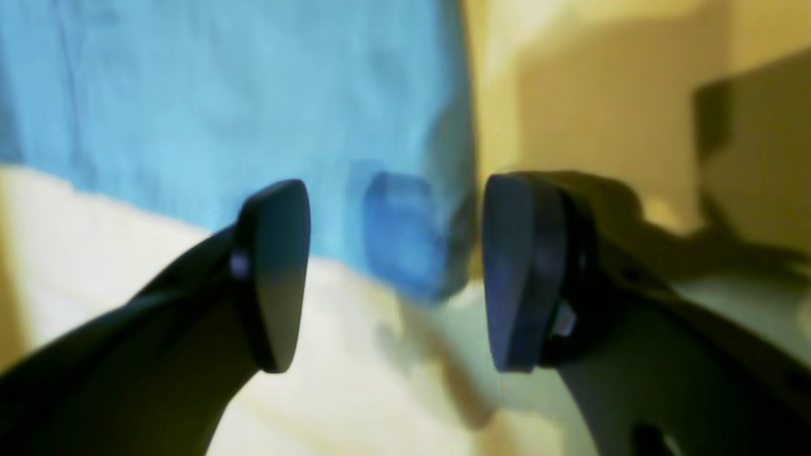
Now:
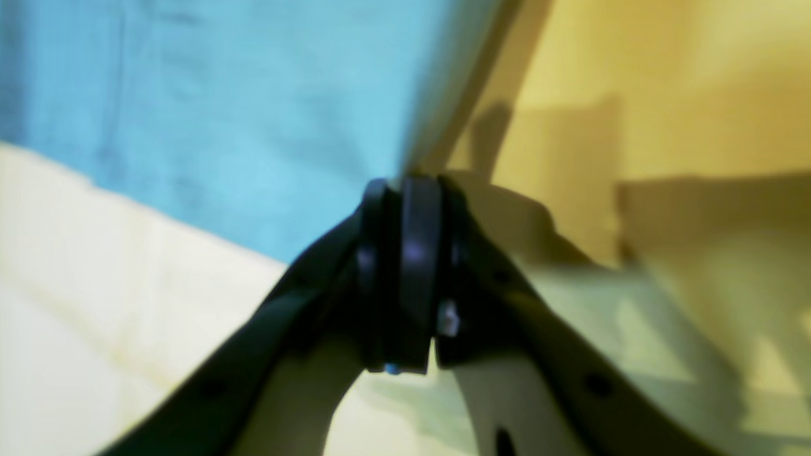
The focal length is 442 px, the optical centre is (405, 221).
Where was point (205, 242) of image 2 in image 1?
[173, 228]
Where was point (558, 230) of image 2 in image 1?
moved
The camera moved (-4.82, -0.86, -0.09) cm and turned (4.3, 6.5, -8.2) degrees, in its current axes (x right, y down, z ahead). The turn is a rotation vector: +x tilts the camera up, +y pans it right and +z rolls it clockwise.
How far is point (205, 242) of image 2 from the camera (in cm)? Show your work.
Match in image 1: (173, 228)
Lens distortion: small
With the camera's turn undone = (173, 228) rotated by (-4.3, -6.5, 8.2) degrees = (104, 223)
Parallax in x = 104 - 205 = -101 px
Pixels from centre = 104 - 405 = -301 px
Depth = (focal length * move right - pixels from centre * move ahead) / parallax = (442 * (-4.82) - (-301) * (-0.09)) / (-101) = (-2130.44 - 27.09) / (-101) = -2157.53 / (-101) = 21.4 cm
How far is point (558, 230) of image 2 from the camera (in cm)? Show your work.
Match in image 1: it moved, so can't triangulate
Depth ~ 13.1 cm
